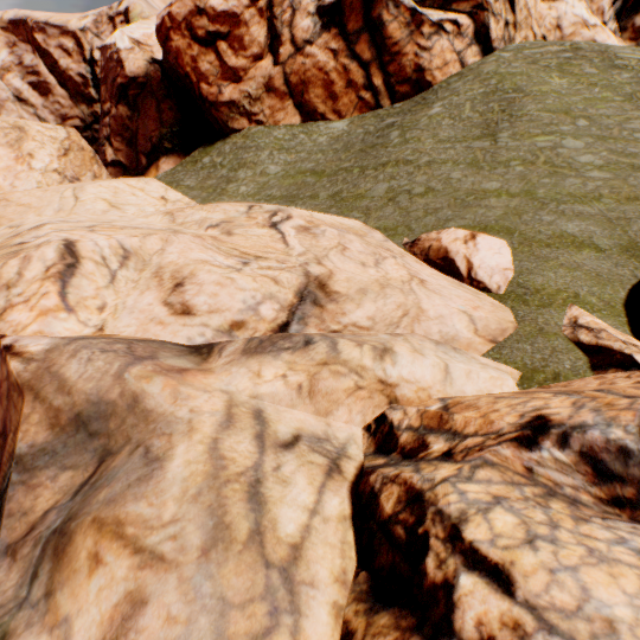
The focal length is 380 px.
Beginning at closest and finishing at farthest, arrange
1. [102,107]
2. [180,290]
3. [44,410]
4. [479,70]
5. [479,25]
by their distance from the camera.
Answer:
[44,410] → [180,290] → [479,70] → [479,25] → [102,107]

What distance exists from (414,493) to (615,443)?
80.0 inches

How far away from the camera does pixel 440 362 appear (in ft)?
22.5

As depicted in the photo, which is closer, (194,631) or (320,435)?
(194,631)

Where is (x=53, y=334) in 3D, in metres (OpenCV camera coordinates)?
(-5.78, 0.31, 8.12)

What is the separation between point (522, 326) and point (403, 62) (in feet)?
89.7

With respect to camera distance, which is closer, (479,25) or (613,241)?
(613,241)

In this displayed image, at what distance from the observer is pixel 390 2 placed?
2646 cm

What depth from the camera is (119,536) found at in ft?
12.5

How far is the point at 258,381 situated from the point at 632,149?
737 inches

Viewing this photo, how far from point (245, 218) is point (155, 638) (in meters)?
11.3

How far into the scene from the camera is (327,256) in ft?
35.4

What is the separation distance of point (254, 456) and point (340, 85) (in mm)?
31267

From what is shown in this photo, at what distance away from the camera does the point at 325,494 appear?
4.91 metres

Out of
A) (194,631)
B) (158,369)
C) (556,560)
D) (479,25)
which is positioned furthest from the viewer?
(479,25)

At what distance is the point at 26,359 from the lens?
5.92 metres

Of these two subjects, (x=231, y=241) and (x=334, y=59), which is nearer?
(x=231, y=241)

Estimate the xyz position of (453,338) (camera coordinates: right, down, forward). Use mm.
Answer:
(3200, 424, 9210)

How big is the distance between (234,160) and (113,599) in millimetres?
28680

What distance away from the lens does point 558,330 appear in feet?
29.3

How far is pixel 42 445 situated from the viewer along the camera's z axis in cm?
512

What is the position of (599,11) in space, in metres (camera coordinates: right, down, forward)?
(28.37, -31.45, 38.19)

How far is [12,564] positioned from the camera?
4247 mm
